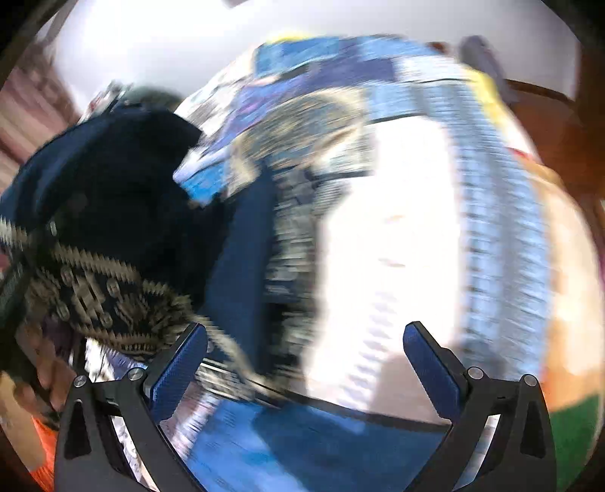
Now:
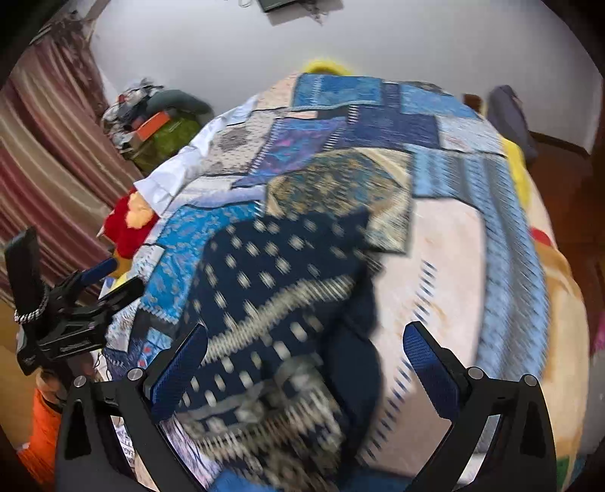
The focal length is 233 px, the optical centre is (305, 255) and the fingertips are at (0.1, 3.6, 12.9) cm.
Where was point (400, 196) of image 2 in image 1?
[360, 122]
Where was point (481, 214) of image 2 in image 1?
[446, 126]
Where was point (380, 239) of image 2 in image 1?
[340, 165]
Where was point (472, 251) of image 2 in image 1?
[440, 159]
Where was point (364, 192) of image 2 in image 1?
[322, 126]
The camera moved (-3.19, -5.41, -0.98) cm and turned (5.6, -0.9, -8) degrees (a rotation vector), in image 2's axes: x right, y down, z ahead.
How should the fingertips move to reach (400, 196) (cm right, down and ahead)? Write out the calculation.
Match in image 1: (360, 122)
Lens distortion: too large to triangulate
Estimated depth ~ 28.2 cm
Right of the camera ~ 12.6 cm
Down from the camera ~ -7.8 cm
Offset = (right, down, depth) - fingertips = (12.6, -7.8, 28.2) - (0.1, 3.6, 12.9) = (12.5, -11.4, 15.3) cm
Between the fingers? no
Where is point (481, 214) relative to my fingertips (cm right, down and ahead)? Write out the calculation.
Match in image 1: (446, 126)
Lens distortion: too large to triangulate
Estimated depth ~ 22.2 cm
Right of the camera ~ 21.6 cm
Down from the camera ~ -5.1 cm
Offset = (right, down, depth) - fingertips = (21.6, -5.1, 22.2) - (0.1, 3.6, 12.9) = (21.5, -8.7, 9.3) cm
Between the fingers? no
